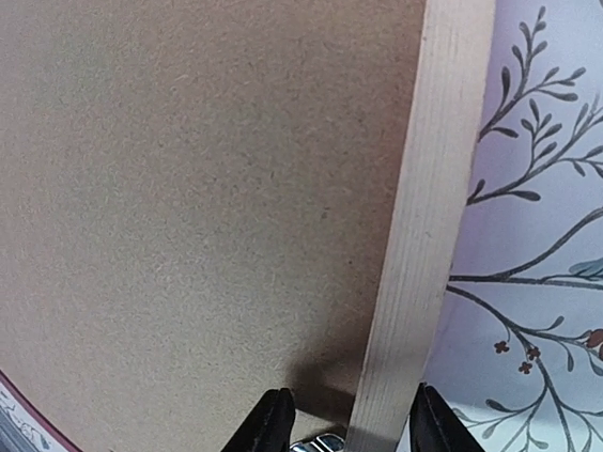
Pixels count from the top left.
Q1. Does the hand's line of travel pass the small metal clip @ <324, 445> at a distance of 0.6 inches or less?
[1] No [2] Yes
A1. [1] No

